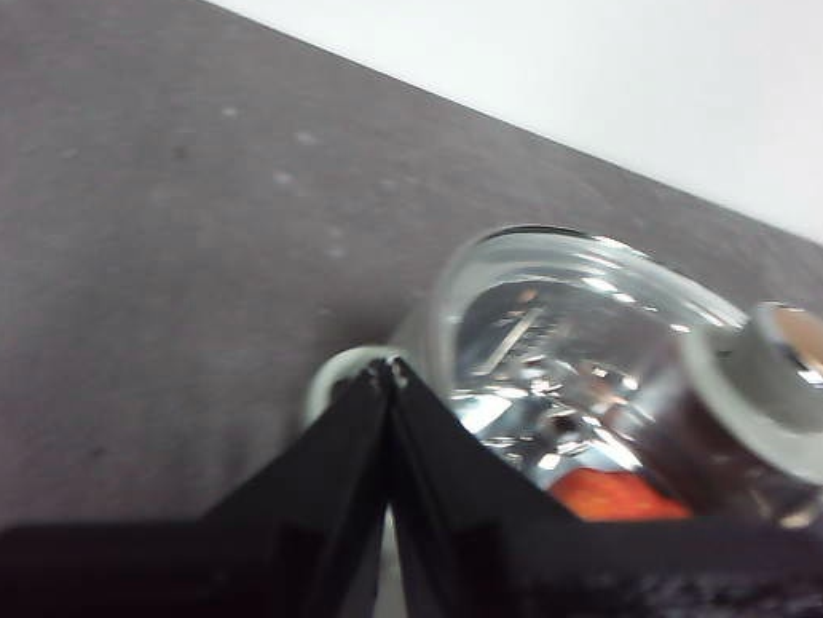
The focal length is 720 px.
does the pumpkin seen at (614, 495) fall within 38 cm of gripper tips
Yep
